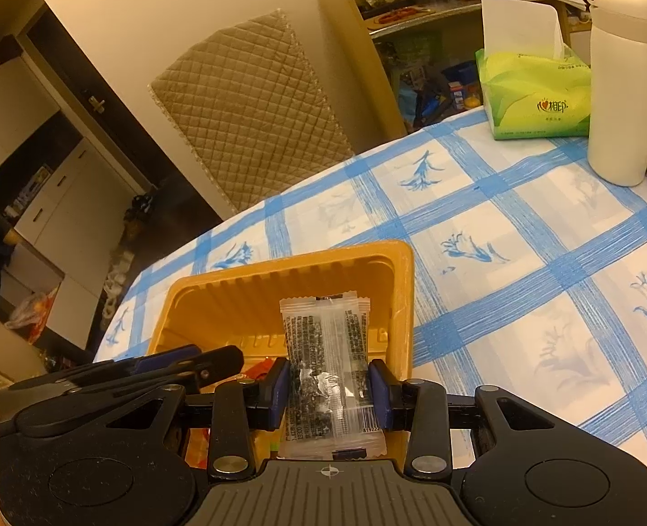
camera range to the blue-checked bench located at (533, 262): 22.7 centimetres
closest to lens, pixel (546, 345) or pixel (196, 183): pixel (546, 345)
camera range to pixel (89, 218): 207.5 centimetres
